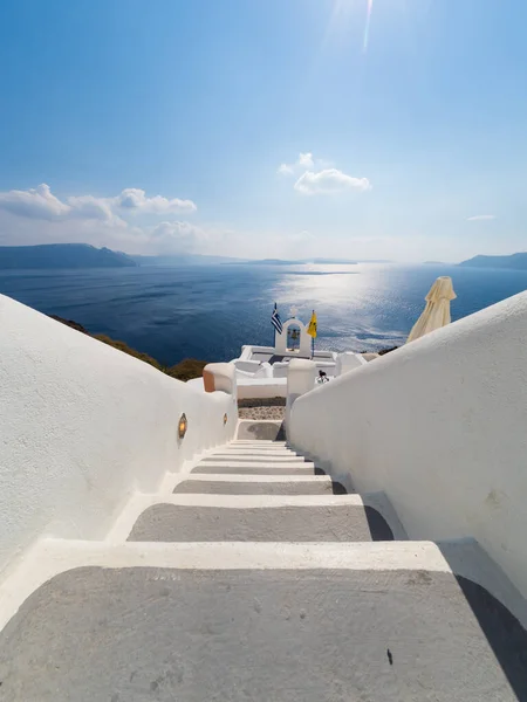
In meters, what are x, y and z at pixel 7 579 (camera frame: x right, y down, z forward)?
(-0.93, 0.83, 1.08)

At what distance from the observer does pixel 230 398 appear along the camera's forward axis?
7102mm

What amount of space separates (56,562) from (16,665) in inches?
12.7

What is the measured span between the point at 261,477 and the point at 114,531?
44.8 inches

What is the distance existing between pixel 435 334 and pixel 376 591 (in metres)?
1.23

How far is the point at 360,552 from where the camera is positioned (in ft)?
3.82

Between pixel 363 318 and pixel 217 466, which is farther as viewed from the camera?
pixel 363 318

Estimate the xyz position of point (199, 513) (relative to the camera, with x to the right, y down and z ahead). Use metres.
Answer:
(-0.37, 0.95, 1.74)

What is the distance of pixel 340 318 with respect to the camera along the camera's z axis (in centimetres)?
6481

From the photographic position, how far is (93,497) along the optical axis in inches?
62.2

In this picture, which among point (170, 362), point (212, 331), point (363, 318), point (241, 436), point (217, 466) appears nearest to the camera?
point (217, 466)

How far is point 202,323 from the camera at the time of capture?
52.5 m

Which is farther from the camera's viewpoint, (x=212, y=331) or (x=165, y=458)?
(x=212, y=331)

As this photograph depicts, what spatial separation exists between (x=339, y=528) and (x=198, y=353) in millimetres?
38081

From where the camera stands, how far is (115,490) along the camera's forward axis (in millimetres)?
1779

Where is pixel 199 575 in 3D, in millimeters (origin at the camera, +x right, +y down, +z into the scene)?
(-230, 809, 1073)

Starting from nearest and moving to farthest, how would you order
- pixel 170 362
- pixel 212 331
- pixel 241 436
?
pixel 241 436
pixel 170 362
pixel 212 331

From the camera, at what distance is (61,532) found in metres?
1.35

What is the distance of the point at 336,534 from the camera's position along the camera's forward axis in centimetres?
163

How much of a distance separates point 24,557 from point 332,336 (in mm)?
51409

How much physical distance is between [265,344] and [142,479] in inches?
1634

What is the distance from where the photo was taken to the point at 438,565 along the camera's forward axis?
1109mm

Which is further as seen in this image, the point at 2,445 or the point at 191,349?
the point at 191,349
